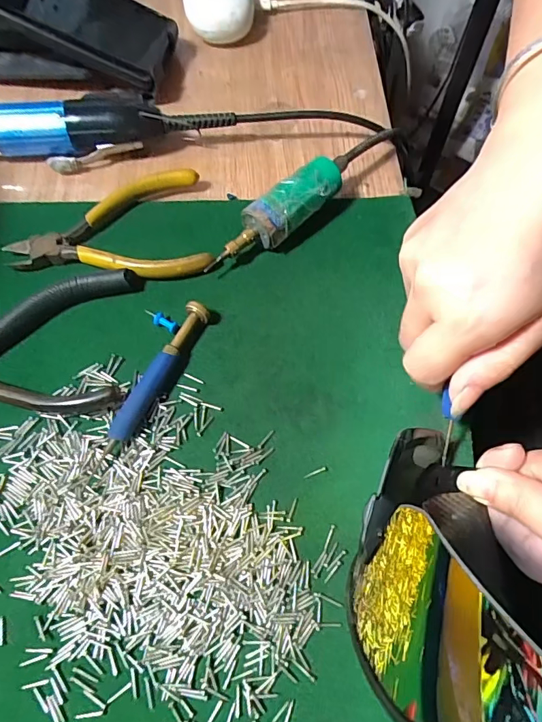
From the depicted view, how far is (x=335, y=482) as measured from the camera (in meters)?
0.230

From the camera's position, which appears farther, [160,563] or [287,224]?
[287,224]

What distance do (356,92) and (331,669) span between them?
1.271ft

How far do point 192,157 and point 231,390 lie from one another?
0.605 ft

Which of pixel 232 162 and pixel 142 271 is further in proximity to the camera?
pixel 232 162

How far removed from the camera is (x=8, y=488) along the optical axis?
0.754ft

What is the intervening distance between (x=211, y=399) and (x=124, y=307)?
81 millimetres

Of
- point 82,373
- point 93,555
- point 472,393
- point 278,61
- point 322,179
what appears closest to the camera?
point 472,393

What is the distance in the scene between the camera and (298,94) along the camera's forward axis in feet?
1.214

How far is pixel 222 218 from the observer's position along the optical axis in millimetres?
309

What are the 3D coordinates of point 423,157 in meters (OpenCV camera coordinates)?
(0.397, -0.528, 1.219)

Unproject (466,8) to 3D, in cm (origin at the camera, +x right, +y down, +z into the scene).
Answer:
(45.8, -82.1, 110.7)

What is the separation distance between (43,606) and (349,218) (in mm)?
274

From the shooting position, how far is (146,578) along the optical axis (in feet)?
0.685

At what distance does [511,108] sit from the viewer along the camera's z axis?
0.185 metres

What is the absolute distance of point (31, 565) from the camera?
0.214m

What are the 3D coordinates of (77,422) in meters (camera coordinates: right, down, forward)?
(-0.102, 0.033, 0.246)

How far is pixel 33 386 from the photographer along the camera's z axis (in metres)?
0.257

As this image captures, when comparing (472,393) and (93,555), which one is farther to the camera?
(93,555)

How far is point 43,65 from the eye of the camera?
0.360 meters

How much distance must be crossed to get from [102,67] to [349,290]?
0.244 metres

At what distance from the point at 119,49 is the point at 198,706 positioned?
0.474 m

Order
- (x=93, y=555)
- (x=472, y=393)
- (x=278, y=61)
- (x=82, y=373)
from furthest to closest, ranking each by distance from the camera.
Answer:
(x=278, y=61) > (x=82, y=373) > (x=93, y=555) > (x=472, y=393)
